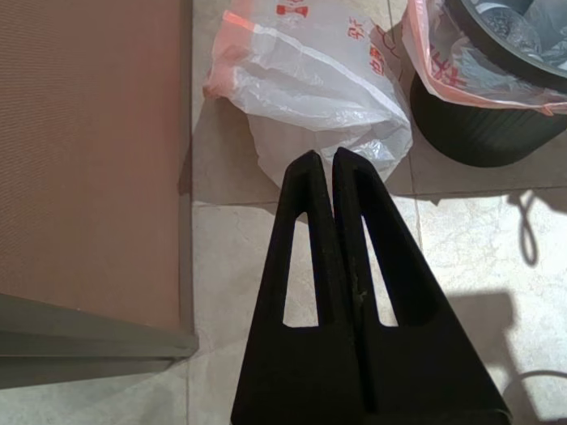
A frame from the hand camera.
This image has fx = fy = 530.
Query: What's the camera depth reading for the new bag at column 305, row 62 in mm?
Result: About 478 mm.
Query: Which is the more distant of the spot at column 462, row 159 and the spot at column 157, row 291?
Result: It's the spot at column 462, row 159.
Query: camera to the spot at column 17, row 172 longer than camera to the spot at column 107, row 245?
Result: no
